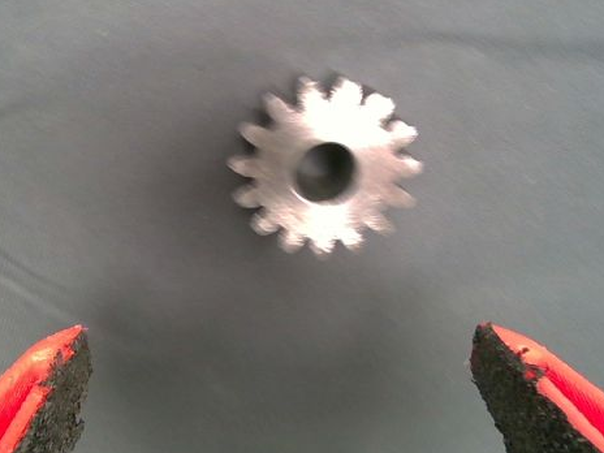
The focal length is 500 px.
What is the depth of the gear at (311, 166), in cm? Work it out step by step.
Physical span ≈ 4.2 cm
Edges: (229, 166), (421, 166)
Span in pixels = 421 - 229 = 192 px
Depth = focal length * physical span / span in pixels = 500 * 4.2 / 192 = 10.9 cm
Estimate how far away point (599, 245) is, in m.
0.139
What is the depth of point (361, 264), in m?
0.143
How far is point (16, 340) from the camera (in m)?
0.155
